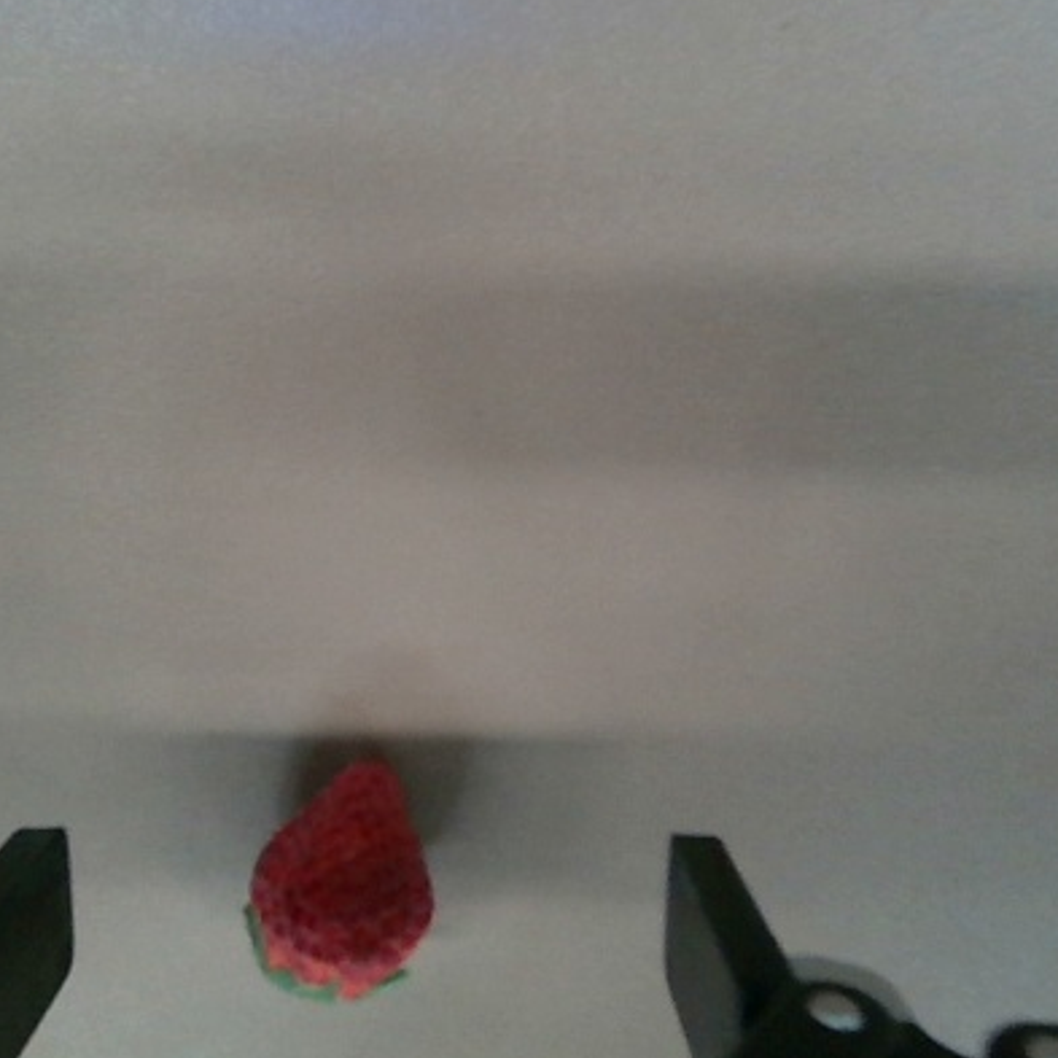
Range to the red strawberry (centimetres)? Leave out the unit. 16.9
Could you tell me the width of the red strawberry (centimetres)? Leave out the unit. 3.0
